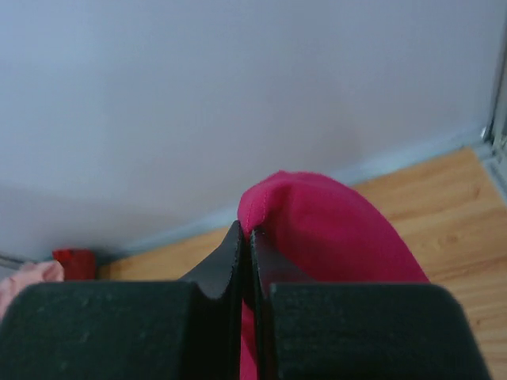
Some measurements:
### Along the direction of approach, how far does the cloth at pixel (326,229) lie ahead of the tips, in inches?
0.2 in

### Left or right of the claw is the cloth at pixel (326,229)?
right

